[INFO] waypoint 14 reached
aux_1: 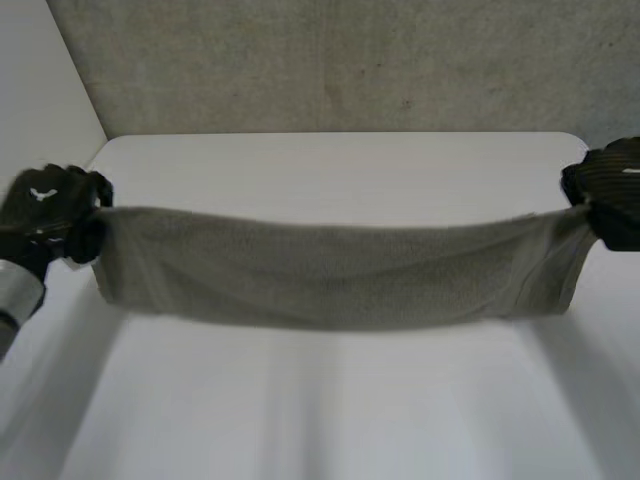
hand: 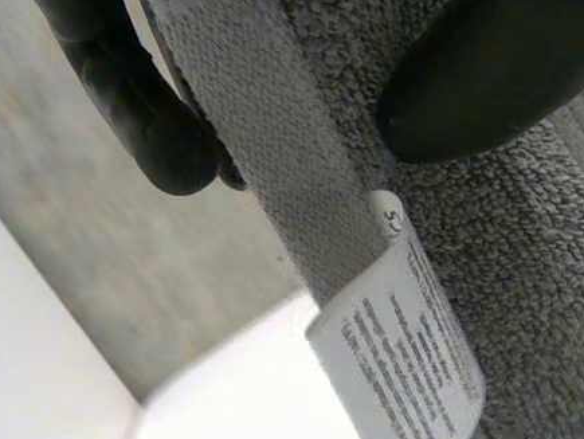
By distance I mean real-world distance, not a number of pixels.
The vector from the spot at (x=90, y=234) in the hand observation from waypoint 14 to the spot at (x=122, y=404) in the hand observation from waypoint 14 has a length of 0.204 m.
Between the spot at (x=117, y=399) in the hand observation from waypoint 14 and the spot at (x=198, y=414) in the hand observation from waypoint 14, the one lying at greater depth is the spot at (x=117, y=399) in the hand observation from waypoint 14.
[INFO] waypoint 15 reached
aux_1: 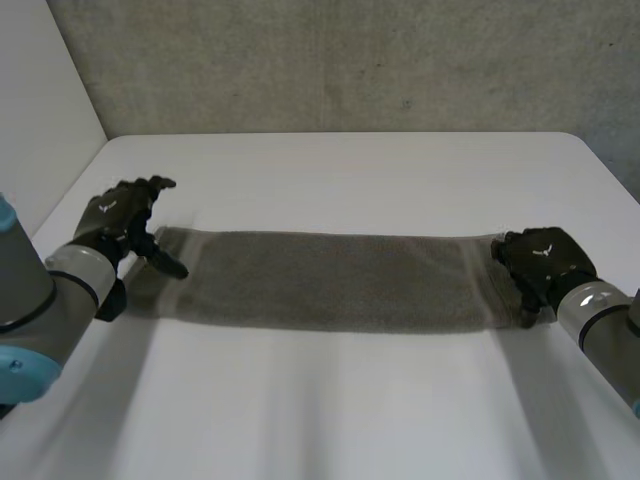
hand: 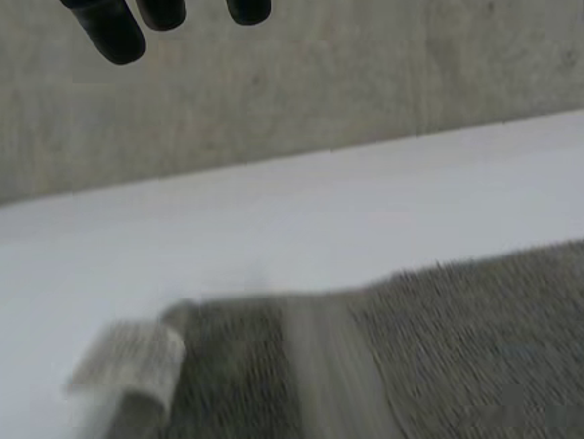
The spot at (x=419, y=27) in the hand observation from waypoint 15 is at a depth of 0.630 m.
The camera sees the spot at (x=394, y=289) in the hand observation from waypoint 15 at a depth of 0.348 m.
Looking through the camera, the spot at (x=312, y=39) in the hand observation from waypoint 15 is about 0.620 m away.
